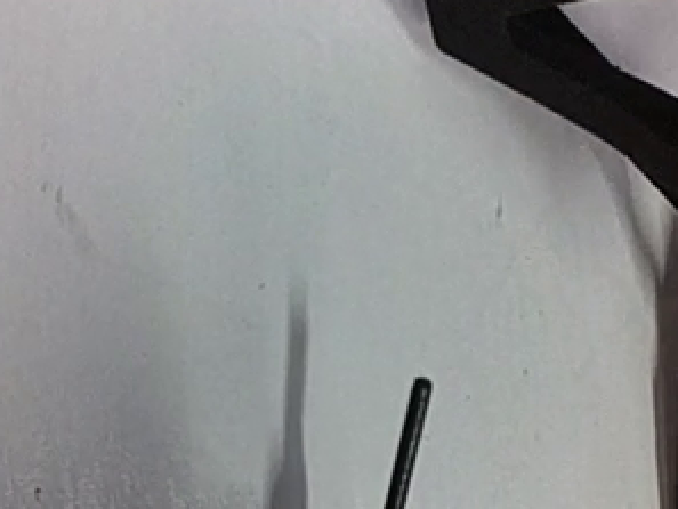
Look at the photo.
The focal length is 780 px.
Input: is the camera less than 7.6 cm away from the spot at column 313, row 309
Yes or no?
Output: No.
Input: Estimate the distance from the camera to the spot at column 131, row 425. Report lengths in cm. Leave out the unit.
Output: 9.6
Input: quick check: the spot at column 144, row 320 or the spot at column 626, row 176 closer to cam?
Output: spot at column 144, row 320
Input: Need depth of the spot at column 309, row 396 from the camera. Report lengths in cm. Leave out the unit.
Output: 10.9
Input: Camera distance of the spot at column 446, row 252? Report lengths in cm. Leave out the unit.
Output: 12.5
